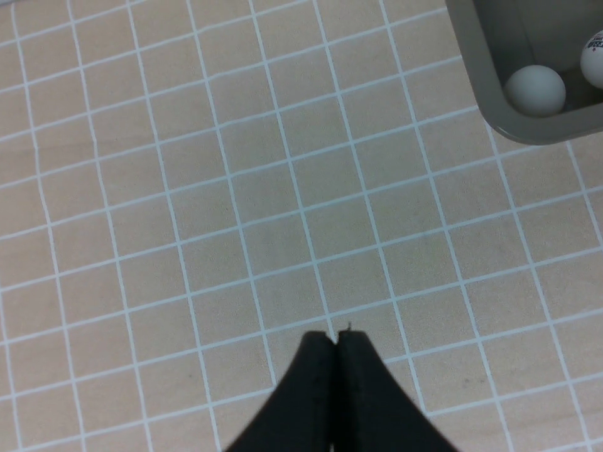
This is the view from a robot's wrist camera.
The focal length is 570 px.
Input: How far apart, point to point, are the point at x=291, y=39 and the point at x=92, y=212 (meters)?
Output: about 0.201 m
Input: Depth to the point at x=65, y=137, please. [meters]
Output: about 0.454 m
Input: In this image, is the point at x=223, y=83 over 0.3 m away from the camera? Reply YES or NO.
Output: YES
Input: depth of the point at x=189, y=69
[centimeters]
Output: about 44.6 cm
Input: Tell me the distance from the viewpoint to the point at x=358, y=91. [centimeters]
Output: about 42.0 cm
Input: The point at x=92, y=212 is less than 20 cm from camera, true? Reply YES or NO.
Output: NO
